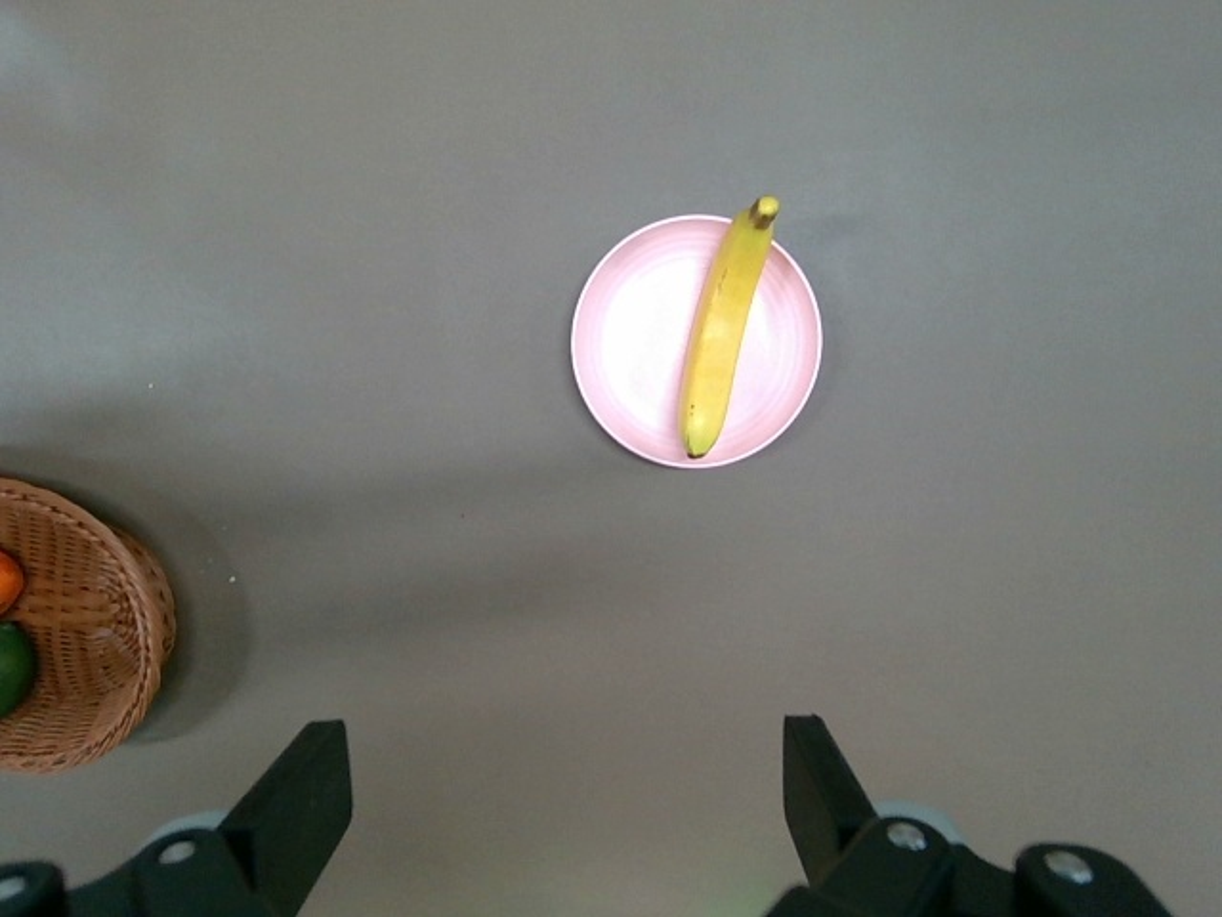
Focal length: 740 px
With the camera unmoved, the horizontal direction the basket at 96,606 must move in to be centred is right.
Seen from the camera, the offset of the basket at 96,606 from the pink plate at 638,300 is 47.0 centimetres left, 25.4 centimetres down and 4.9 centimetres forward.
compared to the basket at 96,606, the banana at 732,281 is more to the right in this shot.
The banana at 732,281 is the target; the vertical direction the basket at 96,606 needs to travel in the image is up.
